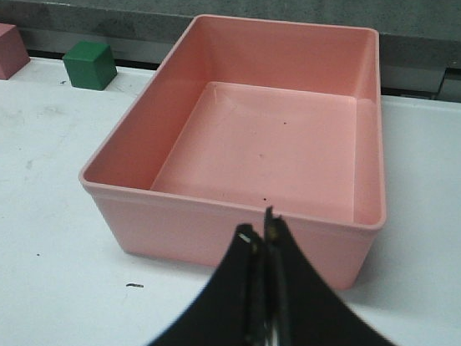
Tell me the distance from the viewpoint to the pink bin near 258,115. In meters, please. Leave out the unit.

0.544

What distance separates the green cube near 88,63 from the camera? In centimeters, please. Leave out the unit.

56.9

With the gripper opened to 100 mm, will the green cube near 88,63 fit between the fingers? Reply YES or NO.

YES

